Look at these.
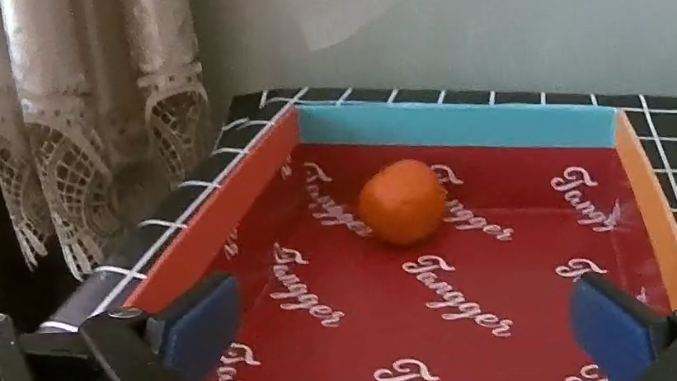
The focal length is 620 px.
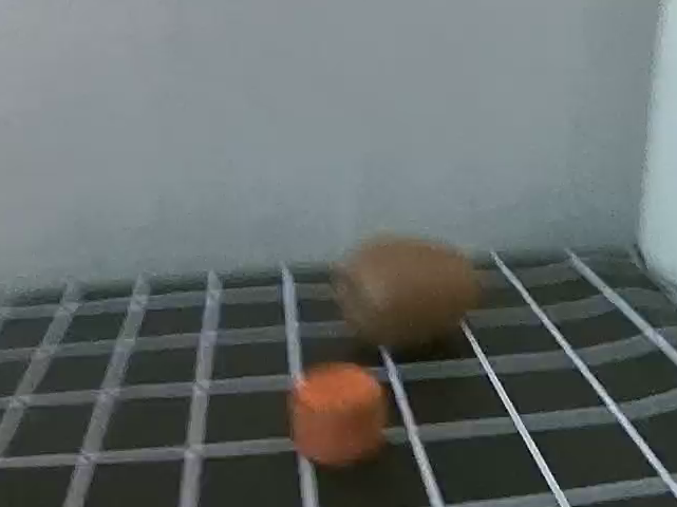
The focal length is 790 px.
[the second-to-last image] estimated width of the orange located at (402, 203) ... 40 mm
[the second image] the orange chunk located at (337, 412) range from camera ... 252 mm
